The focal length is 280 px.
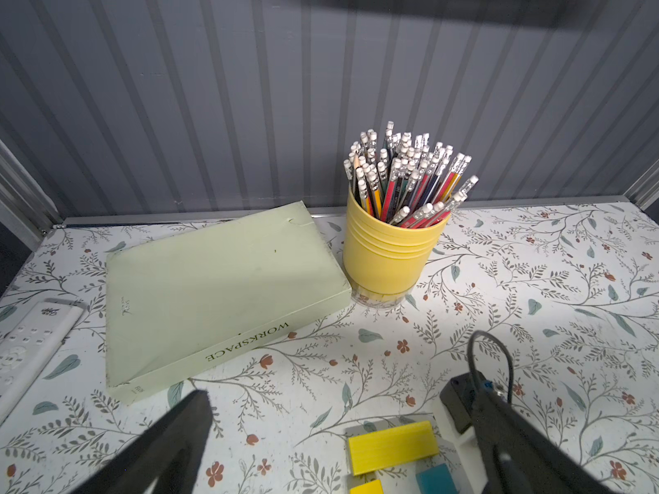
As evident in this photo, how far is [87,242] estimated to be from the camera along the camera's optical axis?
43.5 centimetres

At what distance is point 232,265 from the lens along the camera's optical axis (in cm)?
37.2

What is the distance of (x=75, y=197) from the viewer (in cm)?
47.4

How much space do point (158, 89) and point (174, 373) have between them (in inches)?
13.26

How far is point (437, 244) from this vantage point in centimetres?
47.2

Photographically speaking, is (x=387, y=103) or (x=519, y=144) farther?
(x=519, y=144)

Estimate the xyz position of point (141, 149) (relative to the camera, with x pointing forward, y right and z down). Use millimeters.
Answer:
(430, -283, -138)

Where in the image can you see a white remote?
(10, 363)

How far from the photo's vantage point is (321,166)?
1.600 ft

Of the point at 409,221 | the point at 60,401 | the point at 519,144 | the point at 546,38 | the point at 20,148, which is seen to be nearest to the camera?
the point at 409,221

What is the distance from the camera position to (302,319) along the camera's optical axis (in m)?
0.35

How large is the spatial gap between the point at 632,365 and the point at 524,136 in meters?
0.37

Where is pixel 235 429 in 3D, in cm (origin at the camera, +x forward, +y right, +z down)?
(29.3, -9.7, 17.7)

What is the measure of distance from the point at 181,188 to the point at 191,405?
47.2 centimetres

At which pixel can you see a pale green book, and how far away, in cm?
(220,291), 34.7 cm

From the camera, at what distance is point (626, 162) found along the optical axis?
1.835 ft

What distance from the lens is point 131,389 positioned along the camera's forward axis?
289mm

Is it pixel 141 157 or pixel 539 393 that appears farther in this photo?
pixel 141 157

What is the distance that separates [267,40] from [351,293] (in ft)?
1.05
